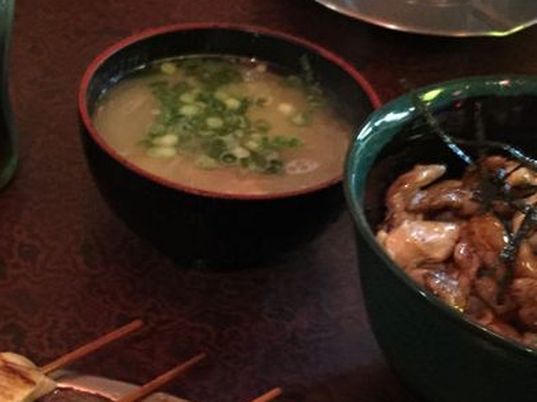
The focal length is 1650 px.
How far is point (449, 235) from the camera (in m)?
0.538
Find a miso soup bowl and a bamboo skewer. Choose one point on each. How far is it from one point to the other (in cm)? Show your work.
Miso soup bowl: at (213, 210), depth: about 56.6 cm
Bamboo skewer: at (91, 346), depth: about 55.9 cm
Gap in the image plane: about 6.3 cm
Depth gap = 56.6 - 55.9 = 0.7 cm
Total distance = sqrt(gap in the image plane^2 + depth gap^2) = sqrt(6.3^2 + 0.7^2) = 6.3 cm
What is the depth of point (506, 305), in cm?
52.8
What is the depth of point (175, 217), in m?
0.576
